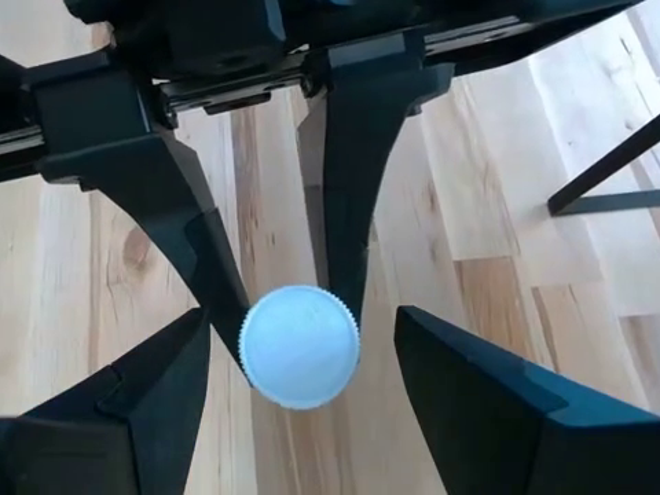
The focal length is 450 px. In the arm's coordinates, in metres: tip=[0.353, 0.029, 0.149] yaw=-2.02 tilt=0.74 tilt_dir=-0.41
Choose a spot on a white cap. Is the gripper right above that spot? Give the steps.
White cap: pixel (299, 347)
Where the gripper would land: (311, 323)
Offset right in the image ≈ -0.003 m
Offset up in the image ≈ -0.008 m
Image right, in the arm's axes = (cos(yaw), sin(yaw)) = (cos(-2.02), sin(-2.02)) = (-0.434, -0.901)
Image up, in the arm's axes = (-sin(yaw), cos(yaw)) = (0.901, -0.434)
Move = offset right * image right + offset up * image up = -0.003 * (-0.434, -0.901) + (-0.008) * (0.901, -0.434) = (-0.006, 0.006) m
Goal = tip + move = (0.353, 0.029) + (-0.006, 0.006) = (0.347, 0.035) m
Length of the move = sqrt((-0.006)^2 + 0.006^2) = 0.008 m
Lined up (within 0.02 m)? 0.008 < 0.02, so yes
